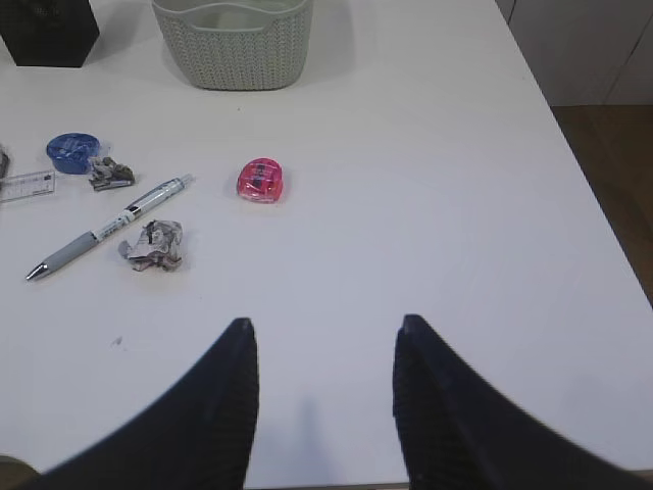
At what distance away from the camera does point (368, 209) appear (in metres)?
0.429

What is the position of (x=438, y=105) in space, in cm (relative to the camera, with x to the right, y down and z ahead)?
(11.4, -12.4, 51.8)

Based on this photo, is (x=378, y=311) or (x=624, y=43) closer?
(x=378, y=311)

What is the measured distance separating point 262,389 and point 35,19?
0.449 m

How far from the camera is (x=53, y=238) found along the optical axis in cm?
40.5

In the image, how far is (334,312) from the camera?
367mm

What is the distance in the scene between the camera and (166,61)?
0.561 m

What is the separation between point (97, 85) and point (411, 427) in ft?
1.763

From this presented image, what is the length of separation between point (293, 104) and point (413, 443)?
452 millimetres

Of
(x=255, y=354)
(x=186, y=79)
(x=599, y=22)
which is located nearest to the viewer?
(x=255, y=354)

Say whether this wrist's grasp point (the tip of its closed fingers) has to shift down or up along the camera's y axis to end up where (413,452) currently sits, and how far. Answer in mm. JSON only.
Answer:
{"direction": "down", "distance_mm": 20}

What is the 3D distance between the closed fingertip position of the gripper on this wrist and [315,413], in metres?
0.223

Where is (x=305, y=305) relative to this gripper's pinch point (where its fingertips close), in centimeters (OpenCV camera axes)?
(-1.6, 3.3, 24.9)

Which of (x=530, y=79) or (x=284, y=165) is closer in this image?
(x=284, y=165)

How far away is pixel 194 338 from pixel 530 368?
232 millimetres

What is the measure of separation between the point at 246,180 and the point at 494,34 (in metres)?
0.371

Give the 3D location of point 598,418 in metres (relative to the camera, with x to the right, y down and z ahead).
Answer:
(0.173, 0.123, 0.323)

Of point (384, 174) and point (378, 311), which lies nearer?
point (378, 311)

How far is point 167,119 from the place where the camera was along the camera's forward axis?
0.499 m

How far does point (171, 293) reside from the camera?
0.376 m

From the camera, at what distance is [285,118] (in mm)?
503

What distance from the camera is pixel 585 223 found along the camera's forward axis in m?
0.421

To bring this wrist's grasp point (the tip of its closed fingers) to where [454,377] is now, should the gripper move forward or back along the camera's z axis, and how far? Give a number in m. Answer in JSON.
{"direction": "back", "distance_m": 0.033}

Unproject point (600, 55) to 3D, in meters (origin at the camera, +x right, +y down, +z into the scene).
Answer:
(0.765, -0.480, 1.420)

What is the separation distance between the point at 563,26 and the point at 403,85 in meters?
1.045

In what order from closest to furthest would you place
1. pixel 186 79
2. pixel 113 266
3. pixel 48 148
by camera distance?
1. pixel 113 266
2. pixel 48 148
3. pixel 186 79

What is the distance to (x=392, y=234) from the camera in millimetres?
413
